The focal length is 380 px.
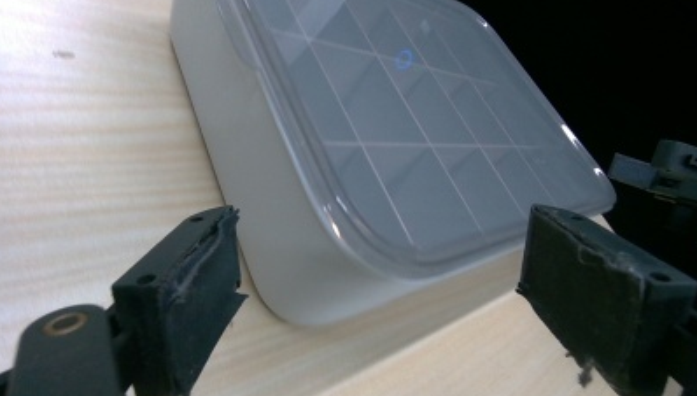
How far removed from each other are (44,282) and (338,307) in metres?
0.112

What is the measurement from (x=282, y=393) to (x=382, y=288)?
73 mm

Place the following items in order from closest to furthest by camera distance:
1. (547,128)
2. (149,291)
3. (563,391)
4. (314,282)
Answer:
(149,291), (314,282), (563,391), (547,128)

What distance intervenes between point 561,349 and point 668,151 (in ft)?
0.658

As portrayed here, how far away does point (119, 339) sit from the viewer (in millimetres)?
61

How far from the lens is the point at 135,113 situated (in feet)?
0.661

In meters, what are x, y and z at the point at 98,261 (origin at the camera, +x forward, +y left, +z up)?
(0.156, 0.102, -0.026)

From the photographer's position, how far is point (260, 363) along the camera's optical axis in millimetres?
170

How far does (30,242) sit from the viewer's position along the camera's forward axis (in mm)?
146

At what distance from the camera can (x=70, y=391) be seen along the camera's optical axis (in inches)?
1.87

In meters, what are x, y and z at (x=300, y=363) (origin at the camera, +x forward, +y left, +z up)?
(0.179, 0.023, -0.078)

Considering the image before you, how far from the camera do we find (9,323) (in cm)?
13.1

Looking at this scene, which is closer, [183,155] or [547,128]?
[183,155]

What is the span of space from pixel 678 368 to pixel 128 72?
0.253 meters

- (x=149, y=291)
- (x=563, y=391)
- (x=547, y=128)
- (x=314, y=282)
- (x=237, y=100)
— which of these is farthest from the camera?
(x=547, y=128)

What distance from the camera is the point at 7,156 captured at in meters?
0.157

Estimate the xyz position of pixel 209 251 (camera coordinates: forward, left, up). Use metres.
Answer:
(0.079, 0.029, -0.011)

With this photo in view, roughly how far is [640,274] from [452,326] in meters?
0.201

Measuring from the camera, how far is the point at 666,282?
60 millimetres

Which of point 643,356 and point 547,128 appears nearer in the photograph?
point 643,356

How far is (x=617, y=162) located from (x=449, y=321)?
0.251 metres

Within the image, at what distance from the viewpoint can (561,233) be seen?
0.081 meters

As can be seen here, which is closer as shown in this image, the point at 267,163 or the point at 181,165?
the point at 267,163
